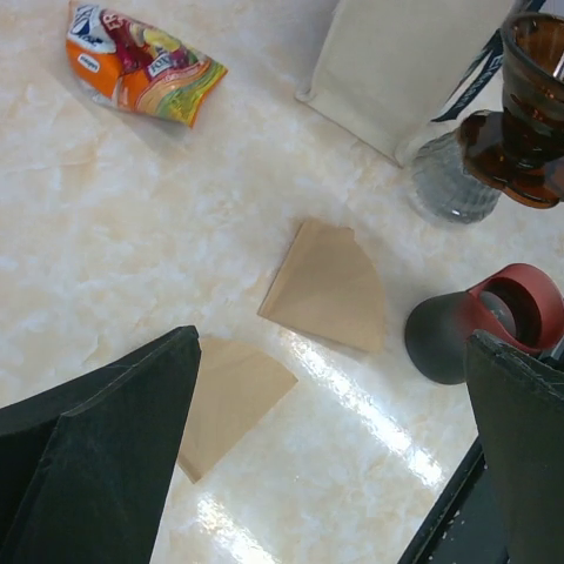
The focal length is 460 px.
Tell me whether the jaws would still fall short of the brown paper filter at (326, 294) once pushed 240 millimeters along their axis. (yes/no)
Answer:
no
